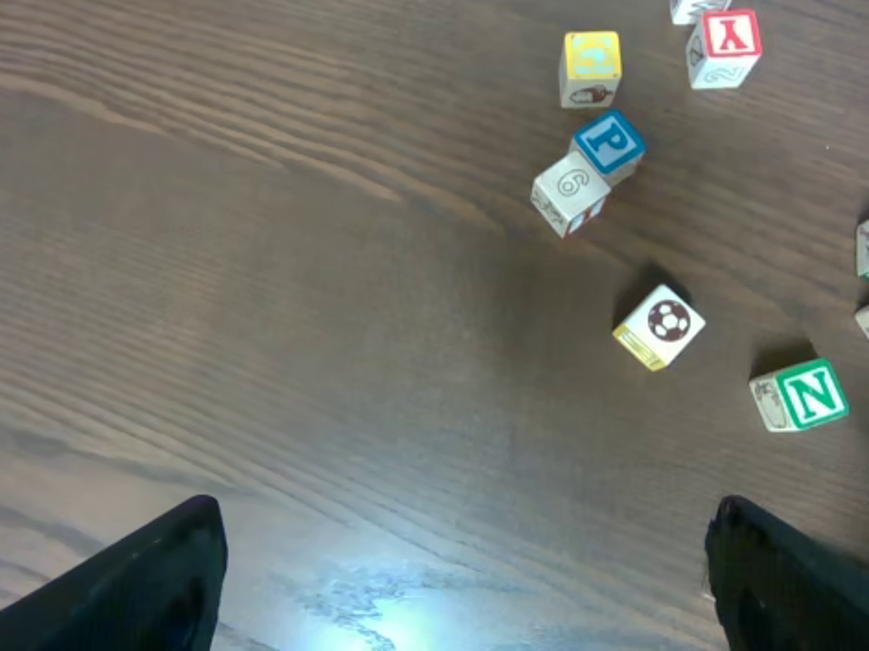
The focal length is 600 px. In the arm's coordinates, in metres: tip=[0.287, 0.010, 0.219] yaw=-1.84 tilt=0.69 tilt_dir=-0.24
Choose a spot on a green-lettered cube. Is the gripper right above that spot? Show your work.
Green-lettered cube: at (798, 394)
Where the gripper would land: (464, 482)
Offset right in the picture ≈ 0.164 m
Offset up in the picture ≈ 0.044 m
Picture right, in the arm's axes = (cos(yaw), sin(yaw)) = (cos(-1.84), sin(-1.84)) = (-0.266, -0.964)
Picture up, in the arm's axes = (-sin(yaw), cos(yaw)) = (0.964, -0.266)
Move = offset right * picture right + offset up * picture up = 0.164 * (-0.266, -0.964) + 0.044 * (0.964, -0.266) = (-0.001, -0.170) m
Goal = tip + move = (0.287, 0.010) + (-0.001, -0.170) = (0.286, -0.160) m
Distance to move = sqrt((-0.001)^2 + (-0.170)^2) = 0.170 m
Lined up (within 0.02 m)? 0.170 >= 0.02, so no
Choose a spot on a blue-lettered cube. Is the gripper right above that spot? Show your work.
Blue-lettered cube: at (610, 144)
Where the gripper would land: (464, 482)
Offset right in the picture ≈ 0.077 m
Offset up in the picture ≈ 0.179 m
Picture right, in the arm's axes = (cos(yaw), sin(yaw)) = (cos(-1.84), sin(-1.84)) = (-0.266, -0.964)
Picture up, in the arm's axes = (-sin(yaw), cos(yaw)) = (0.964, -0.266)
Move = offset right * picture right + offset up * picture up = 0.077 * (-0.266, -0.964) + 0.179 * (0.964, -0.266) = (0.152, -0.122) m
Goal = tip + move = (0.287, 0.010) + (0.152, -0.122) = (0.439, -0.112) m
Distance to move = sqrt(0.152^2 + (-0.122)^2) = 0.195 m
Lined up (within 0.02 m)? 0.195 >= 0.02, so no
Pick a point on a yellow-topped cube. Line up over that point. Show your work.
Yellow-topped cube: at (590, 68)
Where the gripper would land: (464, 482)
Offset right in the picture ≈ 0.069 m
Offset up in the picture ≈ 0.225 m
Picture right, in the arm's axes = (cos(yaw), sin(yaw)) = (cos(-1.84), sin(-1.84)) = (-0.266, -0.964)
Picture up, in the arm's axes = (-sin(yaw), cos(yaw)) = (0.964, -0.266)
Move = offset right * picture right + offset up * picture up = 0.069 * (-0.266, -0.964) + 0.225 * (0.964, -0.266) = (0.199, -0.126) m
Goal = tip + move = (0.287, 0.010) + (0.199, -0.126) = (0.486, -0.116) m
Distance to move = sqrt(0.199^2 + (-0.126)^2) = 0.236 m
Lined up before the move (within 0.02 m)? 0.236 >= 0.02, so no
